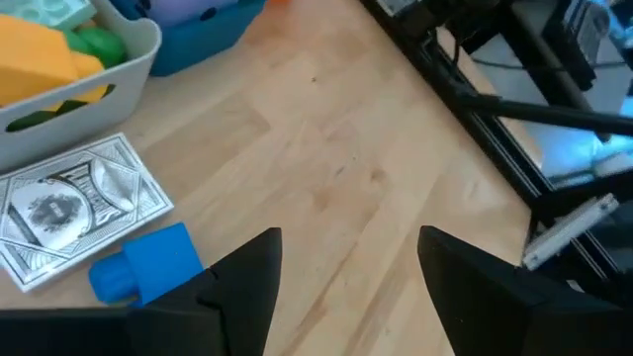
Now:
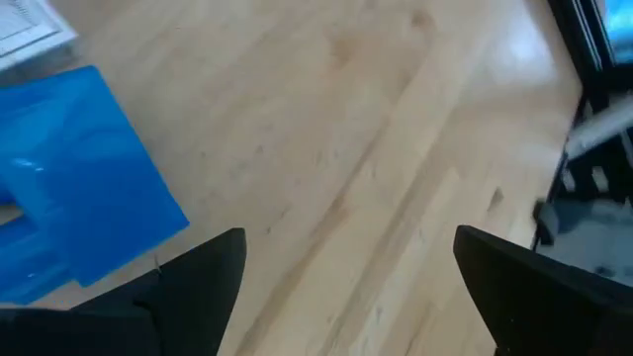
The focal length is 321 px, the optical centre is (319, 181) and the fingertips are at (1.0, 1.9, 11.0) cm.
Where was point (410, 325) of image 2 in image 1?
out of view
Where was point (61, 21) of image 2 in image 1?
[169, 200]
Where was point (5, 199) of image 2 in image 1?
[134, 290]
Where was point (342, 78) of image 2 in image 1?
[323, 215]
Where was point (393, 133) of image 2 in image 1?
[360, 253]
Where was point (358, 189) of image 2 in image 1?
[334, 293]
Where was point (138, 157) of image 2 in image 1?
[196, 266]
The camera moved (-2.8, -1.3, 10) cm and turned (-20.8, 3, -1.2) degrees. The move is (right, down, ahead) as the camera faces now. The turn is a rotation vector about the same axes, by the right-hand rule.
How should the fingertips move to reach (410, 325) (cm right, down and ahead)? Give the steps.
Same point in image 1: out of view, so can't triangulate
Depth ≈ 23.0 cm
Right of the camera = (x − centre x) × depth / focal length = (410 − 319) × 23.0 / 321 = 6.5 cm
Down from the camera = (y − centre y) × depth / focal length = (325 − 181) × 23.0 / 321 = 10.3 cm
Offset = (right, down, depth) − fingertips = (6.5, 10.3, 23.0) − (1.0, 1.9, 11.0) = (5.5, 8.4, 12.0) cm
Would the fingertips close on that exact spot? no
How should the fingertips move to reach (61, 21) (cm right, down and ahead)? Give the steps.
Same point in image 1: (169, 200)
Lens distortion: small
Without the rotation = (169, 200) rotated by (20.8, -3, 1.2) degrees = (141, 75)
Parallax in x = 141 − 61 = 80 px
Pixels from centre = 141 − 319 = -178 px
Depth = (focal length × move right − pixels from centre × move ahead) / parallax = (321 × (-2.8) − (-178) × 10) / 80 = (-898.8 − (-1780)) / 80 = 881.2 / 80 = 11.0 cm
Right of the camera = (x − centre x) × depth / focal length = (61 − 319) × 11.0 / 321 = -8.8 cm
Down from the camera = (y − centre y) × depth / focal length = (21 − 181) × 11.0 / 321 = -5.5 cm
Offset = (right, down, depth) − fingertips = (-8.8, -5.5, 11.0) − (1.0, 1.9, 11.0) = (-9.8, -7.4, 0.0) cm
Would the fingertips close on that exact spot? no
